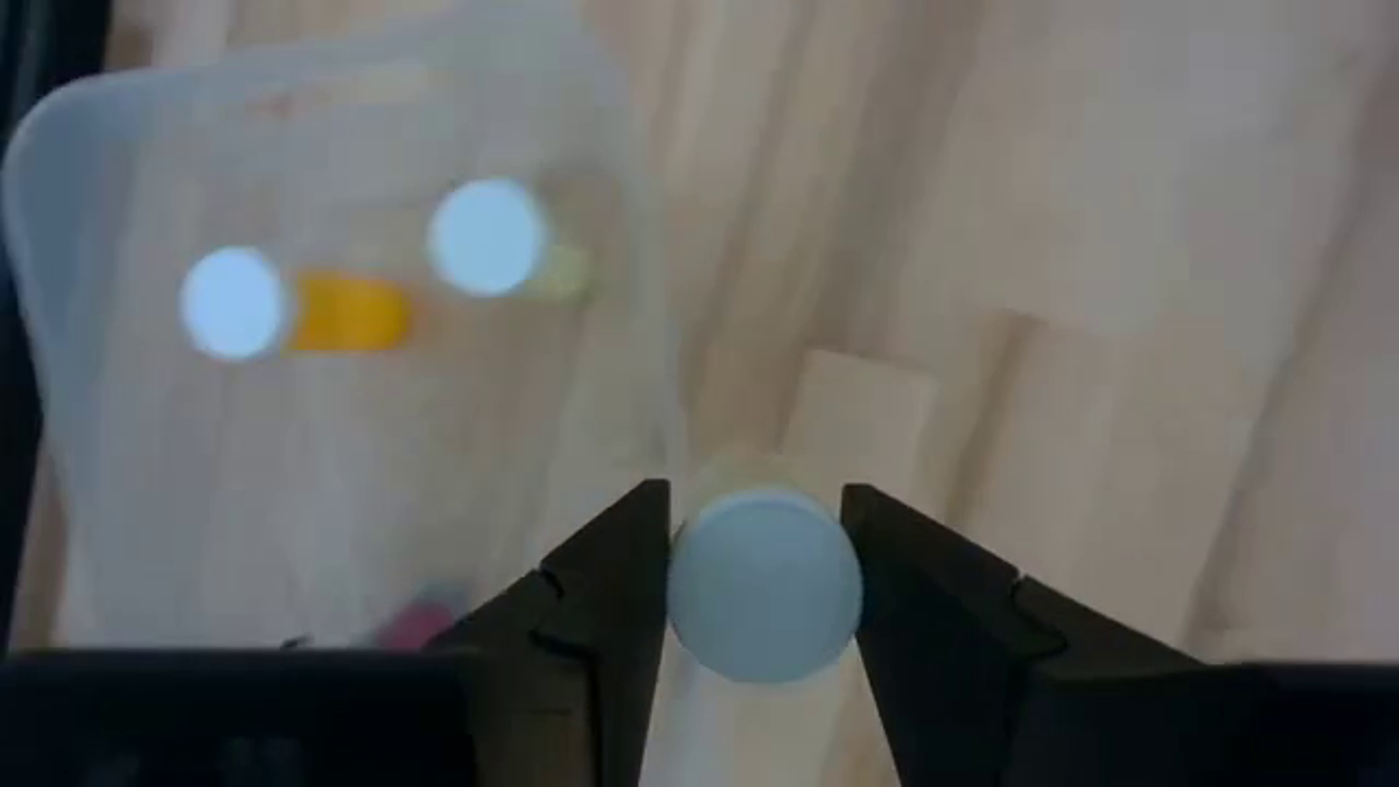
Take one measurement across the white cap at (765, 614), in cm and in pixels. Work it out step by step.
True span: about 2.6 cm
Endpoints: (765, 488), (765, 683)
Apparent span = 683 - 488 = 195 px
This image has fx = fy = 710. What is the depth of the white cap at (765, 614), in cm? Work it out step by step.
Distance = focal length * true span / apparent span = 710 * 2.6 / 195 = 9.5 cm
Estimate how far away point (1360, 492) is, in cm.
21.3
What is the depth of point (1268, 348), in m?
0.212
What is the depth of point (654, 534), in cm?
8.8
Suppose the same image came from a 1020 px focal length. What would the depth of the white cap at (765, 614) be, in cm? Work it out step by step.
Distance = focal length * true span / apparent span = 1020 * 2.6 / 195 = 13.6 cm
